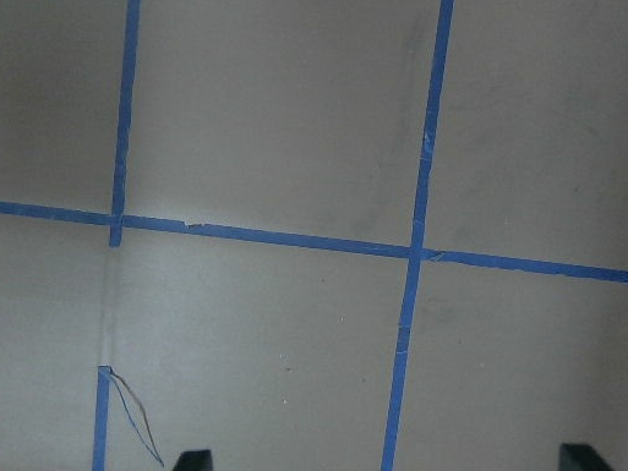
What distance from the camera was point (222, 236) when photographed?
1.544 feet

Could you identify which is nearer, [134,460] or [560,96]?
[560,96]

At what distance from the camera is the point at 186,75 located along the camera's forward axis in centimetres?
46.1

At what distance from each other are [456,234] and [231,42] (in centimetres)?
23.6

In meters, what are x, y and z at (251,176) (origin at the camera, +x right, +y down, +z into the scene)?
(-0.050, -0.047, 0.466)

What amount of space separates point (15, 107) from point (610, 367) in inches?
21.00

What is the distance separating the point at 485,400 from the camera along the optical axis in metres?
0.473

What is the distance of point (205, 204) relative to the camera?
0.469 m

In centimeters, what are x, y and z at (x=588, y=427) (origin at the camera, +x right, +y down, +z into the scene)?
(23.5, 16.5, 47.2)

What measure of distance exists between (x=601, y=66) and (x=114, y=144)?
0.394 meters

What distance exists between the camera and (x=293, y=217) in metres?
0.467

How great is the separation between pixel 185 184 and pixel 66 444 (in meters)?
0.247

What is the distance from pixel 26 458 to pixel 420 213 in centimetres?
39.6

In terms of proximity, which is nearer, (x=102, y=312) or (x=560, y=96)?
(x=560, y=96)

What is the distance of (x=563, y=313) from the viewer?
0.465 meters

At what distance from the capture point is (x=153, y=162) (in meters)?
0.468

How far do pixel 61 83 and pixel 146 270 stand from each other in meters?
0.162

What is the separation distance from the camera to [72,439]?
19.31 inches

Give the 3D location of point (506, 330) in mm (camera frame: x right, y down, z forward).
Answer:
(161, 80, 468)

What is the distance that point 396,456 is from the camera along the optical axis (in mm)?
481

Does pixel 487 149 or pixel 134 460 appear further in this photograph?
pixel 134 460
